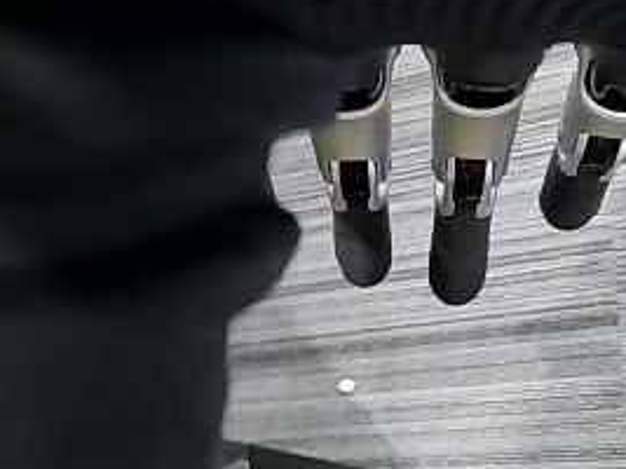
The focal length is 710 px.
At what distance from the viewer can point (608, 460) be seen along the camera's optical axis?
1.655ft

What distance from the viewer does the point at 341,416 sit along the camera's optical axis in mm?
627

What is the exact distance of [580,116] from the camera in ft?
0.433

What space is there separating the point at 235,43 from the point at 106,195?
0.013 m

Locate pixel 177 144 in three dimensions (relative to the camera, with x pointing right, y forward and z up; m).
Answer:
(-0.009, 0.049, 0.006)

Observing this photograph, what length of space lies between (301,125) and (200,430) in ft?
0.088

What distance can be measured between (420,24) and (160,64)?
0.110ft

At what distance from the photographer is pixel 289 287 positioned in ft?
2.304

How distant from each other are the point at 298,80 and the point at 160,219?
15 mm

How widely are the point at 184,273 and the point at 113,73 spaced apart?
1.6 centimetres

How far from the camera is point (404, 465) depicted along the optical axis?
0.583m

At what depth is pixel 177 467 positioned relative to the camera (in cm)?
5.8

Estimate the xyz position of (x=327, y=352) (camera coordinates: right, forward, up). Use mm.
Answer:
(13, 657, -111)

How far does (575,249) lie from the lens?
1.885 feet

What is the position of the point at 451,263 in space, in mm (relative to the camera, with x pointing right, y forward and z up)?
(35, 178, -7)

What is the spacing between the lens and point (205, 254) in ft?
0.180

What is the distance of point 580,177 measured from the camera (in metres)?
0.153
